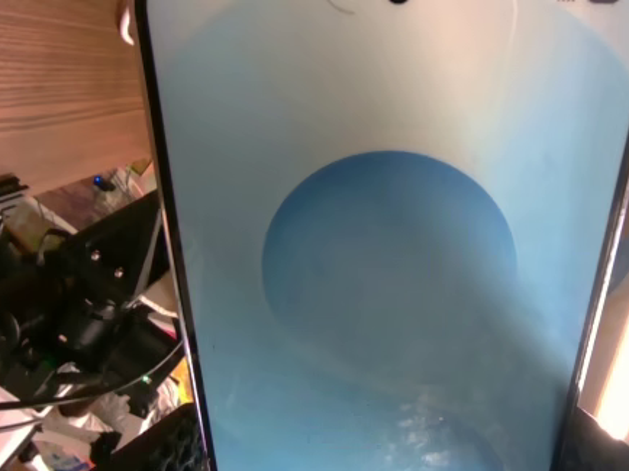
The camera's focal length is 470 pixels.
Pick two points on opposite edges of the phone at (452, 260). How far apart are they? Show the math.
True size ≈ 7.0 cm
Opposite edges: (173, 260), (609, 260)
Size in the image = 609 - 173 = 436 px
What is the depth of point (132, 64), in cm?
57.9
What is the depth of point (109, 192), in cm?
223.5
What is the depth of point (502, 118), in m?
0.07
